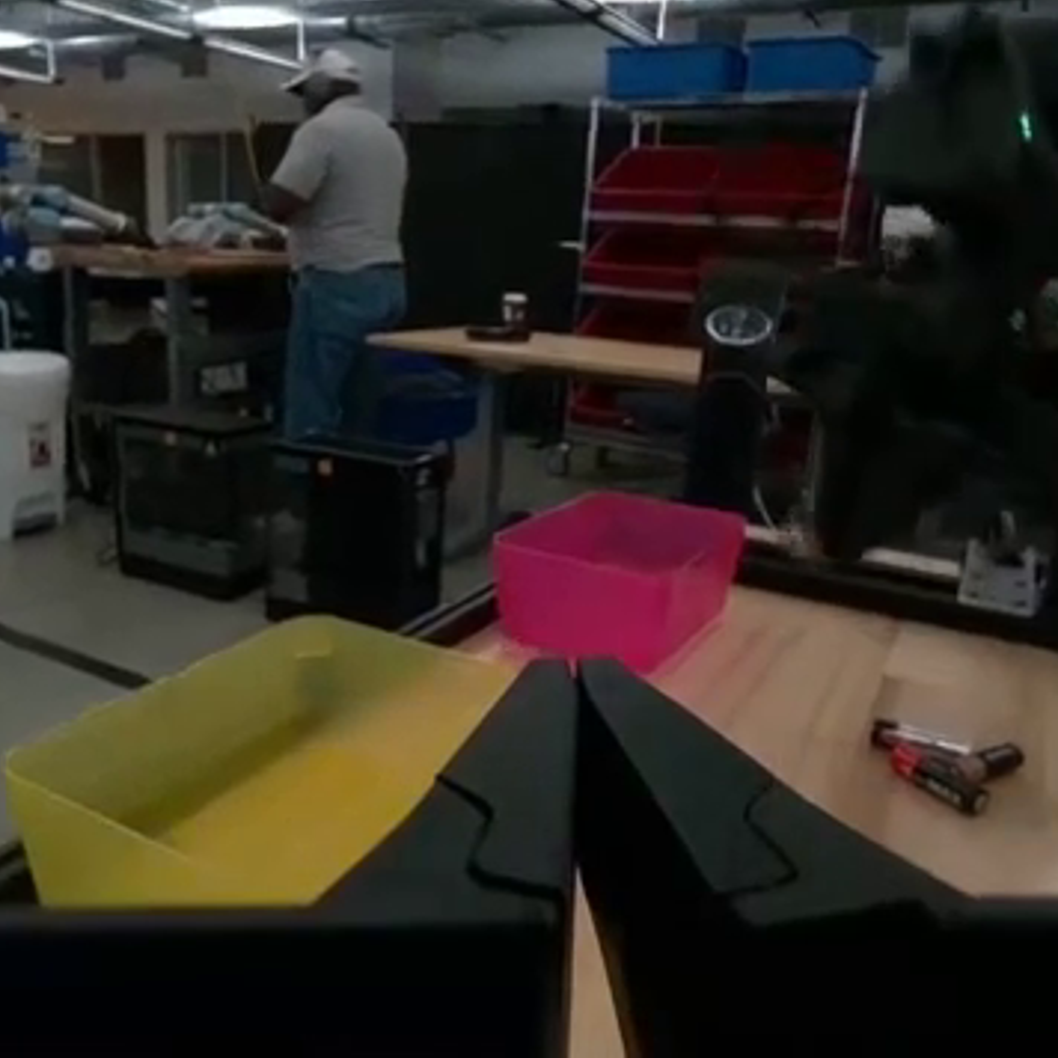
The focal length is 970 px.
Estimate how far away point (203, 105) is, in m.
5.160
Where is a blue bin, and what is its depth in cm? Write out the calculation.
Position in the image: (670, 72)
Edge pixels: (607, 72), (744, 72)
Span in the image = 744 - 607 = 137 px
Physical span ~ 53.1 cm
Distance = focal length * physical span / span in the image = 970 * 53.1 / 137 = 376.0 cm
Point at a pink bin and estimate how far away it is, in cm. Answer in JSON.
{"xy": [616, 539], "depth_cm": 75.8}
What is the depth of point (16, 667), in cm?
239.6
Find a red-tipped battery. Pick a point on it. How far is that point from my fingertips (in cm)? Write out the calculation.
Where the fingertips would meet: pixel (577, 700), depth ~ 11.0 cm
Red-tipped battery: pixel (928, 771), depth ~ 48.0 cm
Forward = object depth - fingertip depth = 48.0 - 11.0 = 37.0 cm
Right of the fingertips ~ 21.1 cm
Down from the fingertips ~ 10.1 cm
Distance = sqrt(forward**2 + right**2 + down**2) = sqrt(37.0**2 + 21.1**2 + 10.1**2) = 43.8 cm
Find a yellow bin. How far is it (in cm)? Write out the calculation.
Position in the image: (221, 789)
Edge pixels: (36, 881), (504, 667)
Span in the image = sqrt((504 - 36)**2 + (881 - 667)**2) = 515 px
Physical span ~ 21.3 cm
Distance = focal length * physical span / span in the image = 970 * 21.3 / 515 = 40.1 cm
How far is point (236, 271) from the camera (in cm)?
343.8
